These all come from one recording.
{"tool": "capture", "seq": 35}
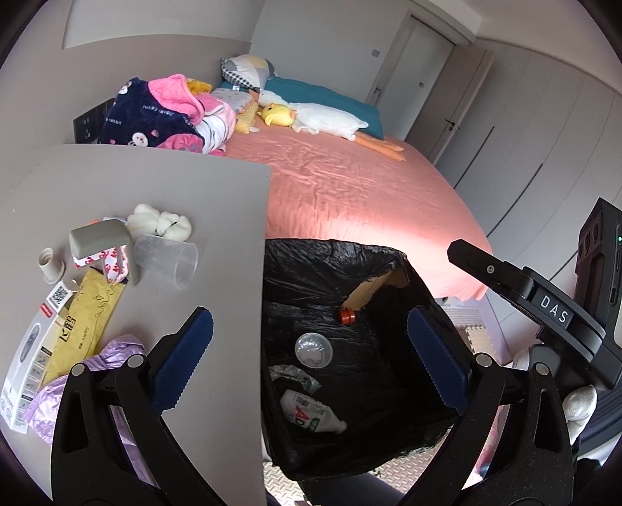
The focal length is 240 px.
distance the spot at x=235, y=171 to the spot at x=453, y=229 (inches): 46.9
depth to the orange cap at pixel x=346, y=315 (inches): 21.7
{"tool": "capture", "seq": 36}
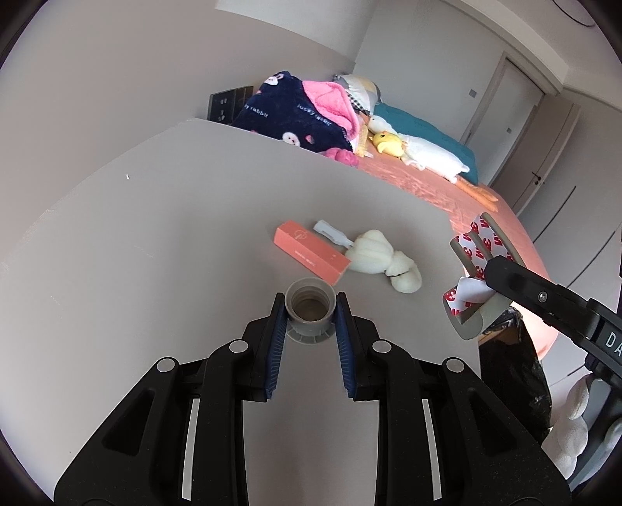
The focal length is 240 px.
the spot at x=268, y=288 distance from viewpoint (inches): 7.0
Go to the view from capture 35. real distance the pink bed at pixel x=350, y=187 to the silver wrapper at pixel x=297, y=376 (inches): 33.2
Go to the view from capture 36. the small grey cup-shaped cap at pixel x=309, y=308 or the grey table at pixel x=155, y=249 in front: small grey cup-shaped cap
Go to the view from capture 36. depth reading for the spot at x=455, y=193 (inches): 50.4
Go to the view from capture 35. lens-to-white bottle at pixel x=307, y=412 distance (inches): 14.4
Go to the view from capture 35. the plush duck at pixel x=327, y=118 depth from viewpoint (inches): 54.9
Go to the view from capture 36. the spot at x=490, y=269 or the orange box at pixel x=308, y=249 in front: spot at x=490, y=269
